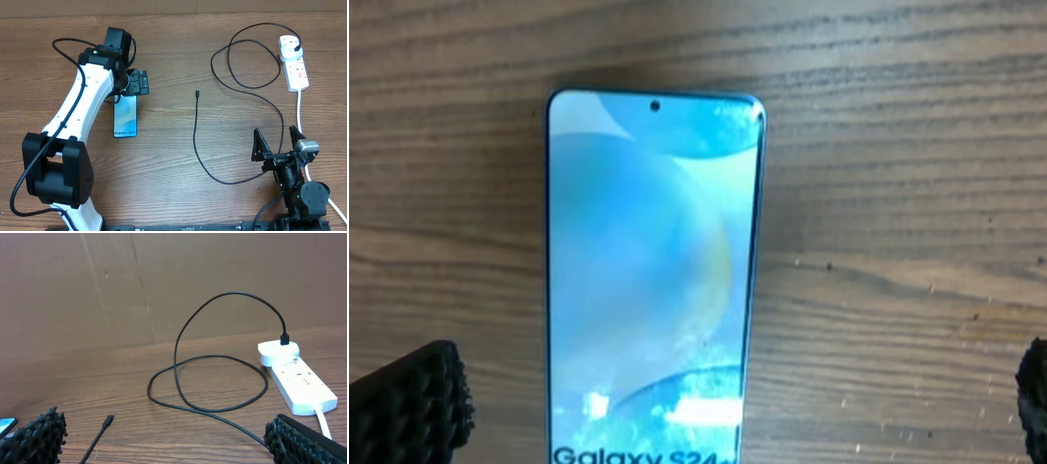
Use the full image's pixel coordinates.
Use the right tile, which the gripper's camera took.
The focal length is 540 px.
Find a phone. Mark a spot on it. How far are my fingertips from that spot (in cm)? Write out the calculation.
Where the fingertips would meet: pixel (719, 372), depth ≈ 9.5 cm
Phone: pixel (653, 281), depth ≈ 19.6 cm
Ahead = object depth − fingertip depth = 19.6 − 9.5 = 10.1 cm
Right of the fingertips ≈ -2.5 cm
Down from the fingertips ≈ 0.2 cm
Straight-line distance = √(ahead² + right² + down²) = √(10.1² + (-2.5)² + 0.2²) = 10.4 cm
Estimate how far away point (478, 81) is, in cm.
18.9
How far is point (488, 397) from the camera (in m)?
0.21
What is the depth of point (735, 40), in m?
0.19
